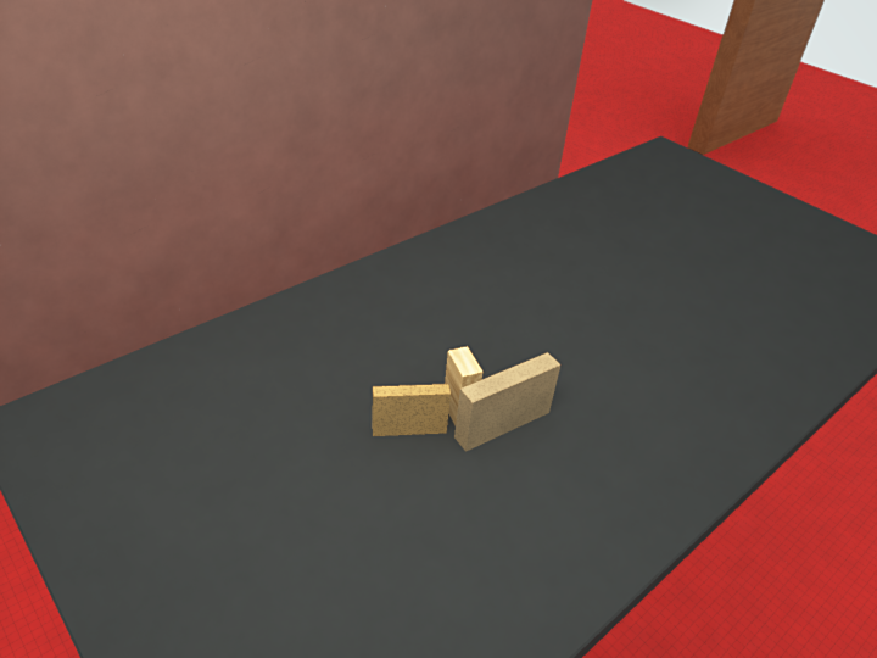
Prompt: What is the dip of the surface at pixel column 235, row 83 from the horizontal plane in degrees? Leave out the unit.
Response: 90

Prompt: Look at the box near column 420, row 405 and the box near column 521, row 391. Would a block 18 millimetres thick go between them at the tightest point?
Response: No.

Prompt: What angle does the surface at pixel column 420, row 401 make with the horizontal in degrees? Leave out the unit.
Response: 89

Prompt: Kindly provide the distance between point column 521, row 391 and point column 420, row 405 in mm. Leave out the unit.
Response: 103

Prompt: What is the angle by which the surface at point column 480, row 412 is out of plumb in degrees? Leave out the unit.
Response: 0

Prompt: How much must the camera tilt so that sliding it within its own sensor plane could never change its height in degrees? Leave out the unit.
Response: 50

